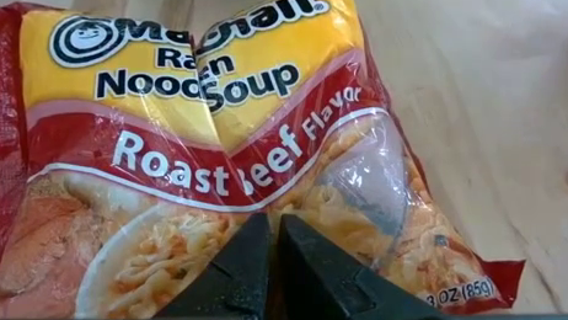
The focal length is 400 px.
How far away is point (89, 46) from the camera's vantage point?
0.106 meters

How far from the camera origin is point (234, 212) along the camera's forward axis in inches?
3.90

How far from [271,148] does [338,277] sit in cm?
4.2

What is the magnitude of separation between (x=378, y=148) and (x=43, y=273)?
0.084 m

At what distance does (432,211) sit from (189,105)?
0.219 feet

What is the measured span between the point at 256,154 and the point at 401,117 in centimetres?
5.7

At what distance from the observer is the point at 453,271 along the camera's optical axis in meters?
0.095

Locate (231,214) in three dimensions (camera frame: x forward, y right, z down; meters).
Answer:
(0.099, -0.013, 0.014)

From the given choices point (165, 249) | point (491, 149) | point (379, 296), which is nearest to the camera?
point (379, 296)

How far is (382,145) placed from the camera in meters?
0.105

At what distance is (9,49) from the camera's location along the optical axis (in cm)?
10.7

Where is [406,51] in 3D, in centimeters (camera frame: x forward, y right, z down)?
(15.8, 4.6, -4.1)

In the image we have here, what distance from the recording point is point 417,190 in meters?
0.105

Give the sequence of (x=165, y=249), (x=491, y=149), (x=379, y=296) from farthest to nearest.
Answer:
(x=491, y=149)
(x=165, y=249)
(x=379, y=296)

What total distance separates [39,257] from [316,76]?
8.1 centimetres

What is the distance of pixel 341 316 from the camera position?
0.206 feet

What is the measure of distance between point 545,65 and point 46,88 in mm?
161

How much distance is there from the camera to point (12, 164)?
0.329 feet

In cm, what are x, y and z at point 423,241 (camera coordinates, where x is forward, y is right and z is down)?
(9.7, 3.2, 1.9)

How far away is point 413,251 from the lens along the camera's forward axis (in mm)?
96

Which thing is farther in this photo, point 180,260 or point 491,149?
point 491,149

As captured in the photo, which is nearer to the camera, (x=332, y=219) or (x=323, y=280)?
(x=323, y=280)

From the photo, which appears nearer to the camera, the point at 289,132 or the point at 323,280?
the point at 323,280
